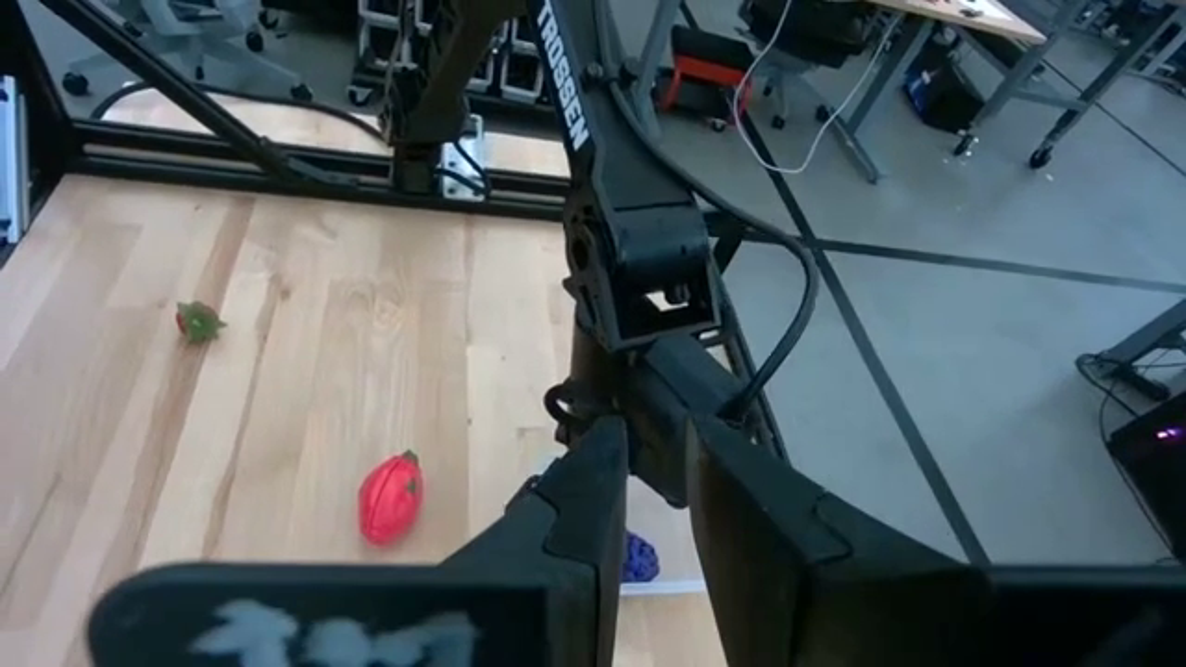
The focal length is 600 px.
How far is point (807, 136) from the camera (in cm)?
316.0
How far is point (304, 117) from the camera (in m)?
0.781
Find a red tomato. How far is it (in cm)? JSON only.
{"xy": [393, 484], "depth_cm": 46.8}
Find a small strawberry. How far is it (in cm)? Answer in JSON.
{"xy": [199, 323], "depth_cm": 53.2}
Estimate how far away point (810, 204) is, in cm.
272.9
